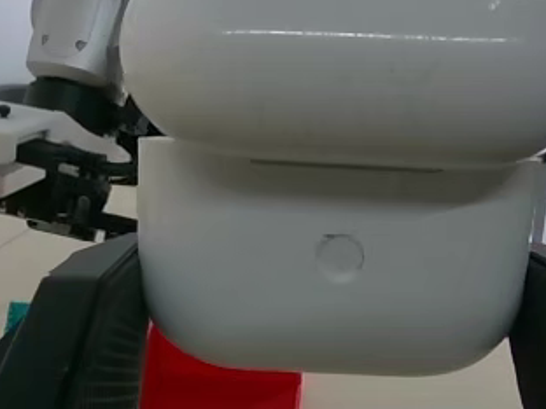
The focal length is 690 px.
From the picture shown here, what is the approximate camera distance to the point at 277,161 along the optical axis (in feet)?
0.269

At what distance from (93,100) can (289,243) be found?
26.6 cm

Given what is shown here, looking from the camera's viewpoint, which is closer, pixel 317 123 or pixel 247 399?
pixel 317 123

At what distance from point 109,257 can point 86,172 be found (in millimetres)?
208

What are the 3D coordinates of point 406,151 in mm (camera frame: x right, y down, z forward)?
(15, -6, 76)

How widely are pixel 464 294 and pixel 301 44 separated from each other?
36 millimetres

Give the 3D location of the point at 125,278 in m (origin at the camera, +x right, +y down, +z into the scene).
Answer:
(-0.018, 0.009, 0.086)

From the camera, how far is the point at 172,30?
0.075m

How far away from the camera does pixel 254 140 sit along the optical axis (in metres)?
0.076

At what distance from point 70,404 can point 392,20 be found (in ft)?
0.163

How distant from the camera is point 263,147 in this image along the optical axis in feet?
0.253

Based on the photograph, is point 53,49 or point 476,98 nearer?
point 476,98

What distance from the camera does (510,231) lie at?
3.24 inches

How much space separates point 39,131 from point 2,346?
216 millimetres

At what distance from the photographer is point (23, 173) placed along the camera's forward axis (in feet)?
0.877

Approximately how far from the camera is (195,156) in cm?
8.3

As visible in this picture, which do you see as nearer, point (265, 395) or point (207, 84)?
point (207, 84)

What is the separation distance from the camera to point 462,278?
8.3cm

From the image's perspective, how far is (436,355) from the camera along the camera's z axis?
0.087 metres

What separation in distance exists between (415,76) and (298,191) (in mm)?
20

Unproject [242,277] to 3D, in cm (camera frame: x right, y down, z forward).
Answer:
(-0.4, 0.9, 8.5)
